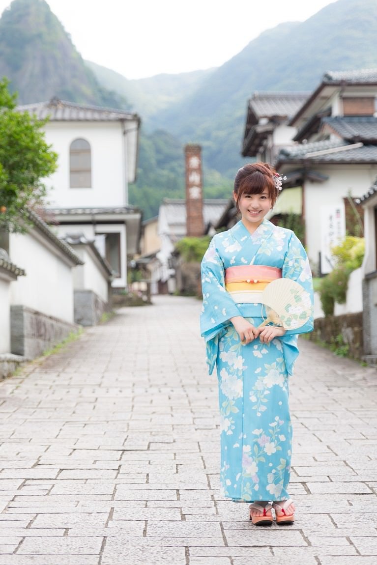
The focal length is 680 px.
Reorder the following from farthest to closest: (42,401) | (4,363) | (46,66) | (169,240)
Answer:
(46,66) → (169,240) → (4,363) → (42,401)

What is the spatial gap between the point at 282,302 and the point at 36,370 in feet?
23.2

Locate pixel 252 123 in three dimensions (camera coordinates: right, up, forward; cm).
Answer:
(294, 731, 3112)

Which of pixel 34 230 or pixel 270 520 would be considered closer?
pixel 270 520

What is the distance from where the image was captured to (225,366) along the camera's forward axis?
12.7ft

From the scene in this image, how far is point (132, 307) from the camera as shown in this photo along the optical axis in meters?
31.2

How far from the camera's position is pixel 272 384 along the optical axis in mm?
3745

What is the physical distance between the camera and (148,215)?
70762 millimetres

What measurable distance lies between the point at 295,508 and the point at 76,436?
2617mm

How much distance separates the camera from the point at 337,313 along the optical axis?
1386cm

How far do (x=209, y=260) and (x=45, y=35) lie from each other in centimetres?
7313

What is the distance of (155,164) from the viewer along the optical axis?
249ft

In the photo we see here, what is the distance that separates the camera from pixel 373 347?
1073 cm

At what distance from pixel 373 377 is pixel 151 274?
6184 cm

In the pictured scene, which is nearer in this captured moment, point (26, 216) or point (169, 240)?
point (26, 216)

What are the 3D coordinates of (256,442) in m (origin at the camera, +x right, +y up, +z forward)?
(0.37, -0.87, 3.67)

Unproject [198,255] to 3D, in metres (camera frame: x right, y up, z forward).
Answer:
(0.58, 1.59, 40.19)

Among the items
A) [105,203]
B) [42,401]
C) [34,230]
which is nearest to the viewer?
[42,401]

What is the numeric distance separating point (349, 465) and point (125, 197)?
22352 mm

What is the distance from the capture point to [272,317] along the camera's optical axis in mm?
3753

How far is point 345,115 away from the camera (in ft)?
70.1

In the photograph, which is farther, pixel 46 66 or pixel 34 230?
pixel 46 66

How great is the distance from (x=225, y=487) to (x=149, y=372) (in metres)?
6.60
